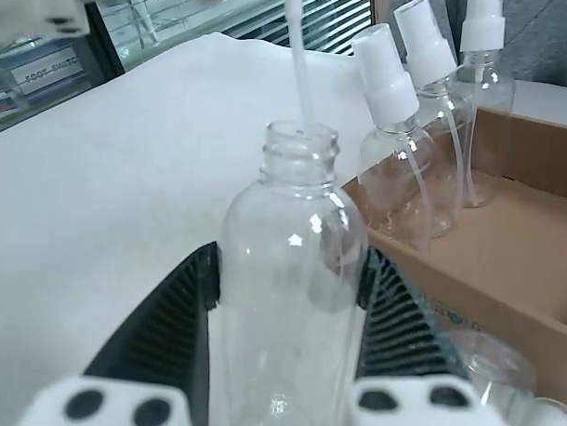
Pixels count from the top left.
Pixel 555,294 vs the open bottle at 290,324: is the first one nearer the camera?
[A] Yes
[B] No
[B]
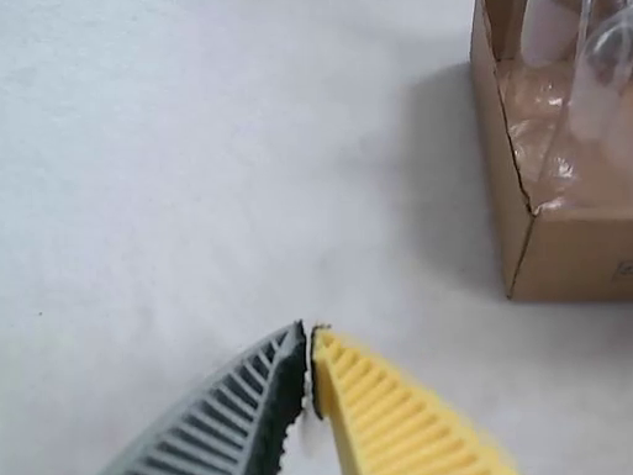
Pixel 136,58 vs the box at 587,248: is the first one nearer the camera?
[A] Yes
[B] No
[B]
